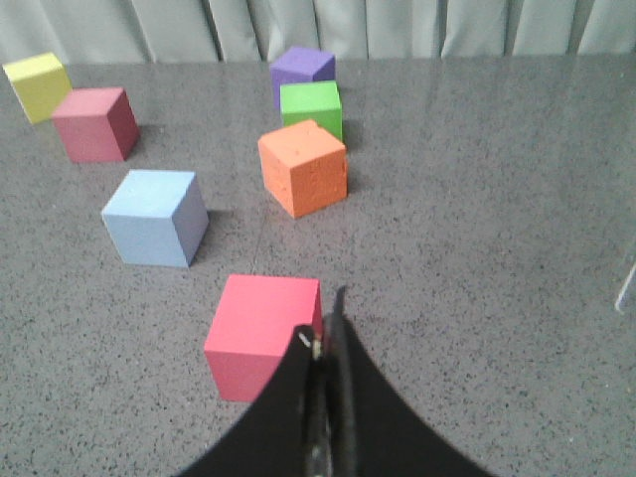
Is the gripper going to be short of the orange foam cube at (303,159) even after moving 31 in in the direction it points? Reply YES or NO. NO
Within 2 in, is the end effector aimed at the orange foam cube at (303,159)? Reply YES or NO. YES
